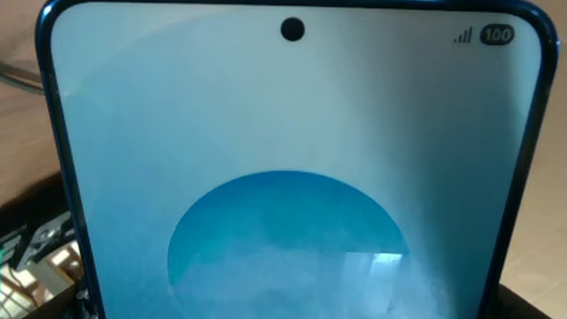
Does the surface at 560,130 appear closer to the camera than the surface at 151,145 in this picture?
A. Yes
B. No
B
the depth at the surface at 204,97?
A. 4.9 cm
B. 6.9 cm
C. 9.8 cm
B
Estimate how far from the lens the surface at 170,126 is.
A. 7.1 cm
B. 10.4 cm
A
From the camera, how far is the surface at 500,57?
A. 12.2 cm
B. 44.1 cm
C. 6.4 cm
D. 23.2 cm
C
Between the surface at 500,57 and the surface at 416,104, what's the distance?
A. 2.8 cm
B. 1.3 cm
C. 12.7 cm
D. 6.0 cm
B
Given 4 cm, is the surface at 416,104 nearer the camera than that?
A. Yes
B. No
B
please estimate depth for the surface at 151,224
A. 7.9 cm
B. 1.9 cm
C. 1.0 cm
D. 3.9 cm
A
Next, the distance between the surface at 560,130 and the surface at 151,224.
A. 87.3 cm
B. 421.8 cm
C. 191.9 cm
A
